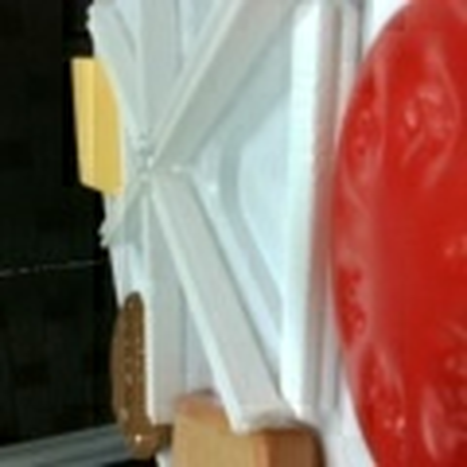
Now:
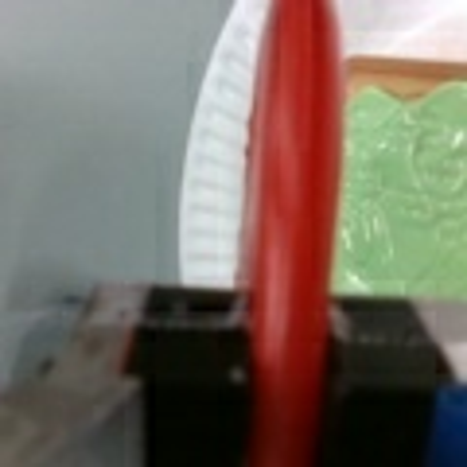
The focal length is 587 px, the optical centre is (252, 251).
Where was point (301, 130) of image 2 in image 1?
moved
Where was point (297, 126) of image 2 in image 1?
moved
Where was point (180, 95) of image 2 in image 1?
out of view
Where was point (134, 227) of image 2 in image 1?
out of view
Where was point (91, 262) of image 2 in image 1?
out of view
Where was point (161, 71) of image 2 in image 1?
out of view
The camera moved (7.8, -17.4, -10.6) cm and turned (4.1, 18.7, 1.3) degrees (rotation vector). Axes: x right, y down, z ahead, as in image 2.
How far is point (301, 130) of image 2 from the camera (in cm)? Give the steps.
Same point in image 1: it moved, so can't triangulate
Depth by eye ~ 5.4 cm
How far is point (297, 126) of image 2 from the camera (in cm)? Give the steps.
Same point in image 1: it moved, so can't triangulate
Depth by eye ~ 5.4 cm
